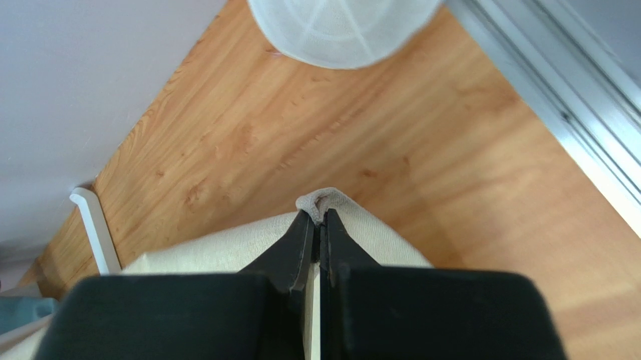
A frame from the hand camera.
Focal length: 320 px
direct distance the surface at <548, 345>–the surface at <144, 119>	52.0 centimetres.
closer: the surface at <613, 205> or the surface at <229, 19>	The surface at <613, 205>.
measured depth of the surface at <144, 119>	46.3 centimetres.
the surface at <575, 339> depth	24.6 centimetres.
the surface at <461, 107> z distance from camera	26.9 centimetres.
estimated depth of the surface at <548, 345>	2.9 centimetres.
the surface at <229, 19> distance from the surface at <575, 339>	45.1 centimetres.
